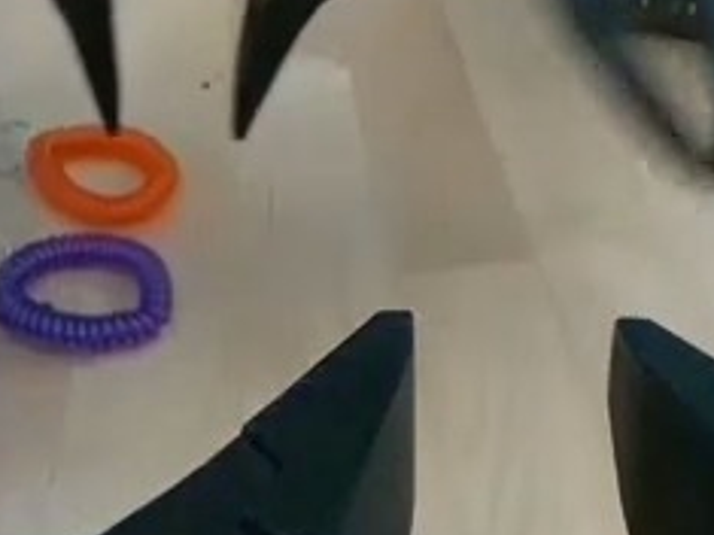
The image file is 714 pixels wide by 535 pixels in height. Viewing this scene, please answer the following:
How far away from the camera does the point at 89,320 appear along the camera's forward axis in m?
0.287

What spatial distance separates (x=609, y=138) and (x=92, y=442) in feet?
0.696

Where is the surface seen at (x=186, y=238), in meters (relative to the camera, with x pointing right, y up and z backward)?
(-0.054, 0.010, -0.320)

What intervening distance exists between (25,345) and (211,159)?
0.097 metres

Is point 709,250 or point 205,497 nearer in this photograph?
point 205,497

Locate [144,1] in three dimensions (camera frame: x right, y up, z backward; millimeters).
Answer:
(-94, 118, -433)

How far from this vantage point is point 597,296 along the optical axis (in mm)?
301

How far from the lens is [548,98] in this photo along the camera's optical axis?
1.248 ft

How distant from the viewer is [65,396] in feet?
0.895

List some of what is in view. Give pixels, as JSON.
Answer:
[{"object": "orange ring", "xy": [104, 174]}]

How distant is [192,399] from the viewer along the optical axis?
27.2 centimetres

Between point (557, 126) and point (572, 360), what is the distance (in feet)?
0.384

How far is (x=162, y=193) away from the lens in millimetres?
330

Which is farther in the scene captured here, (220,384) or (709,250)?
(709,250)

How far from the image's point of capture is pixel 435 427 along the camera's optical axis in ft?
0.868

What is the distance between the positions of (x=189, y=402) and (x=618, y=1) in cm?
25.2

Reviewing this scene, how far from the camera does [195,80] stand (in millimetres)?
386

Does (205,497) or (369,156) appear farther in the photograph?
(369,156)
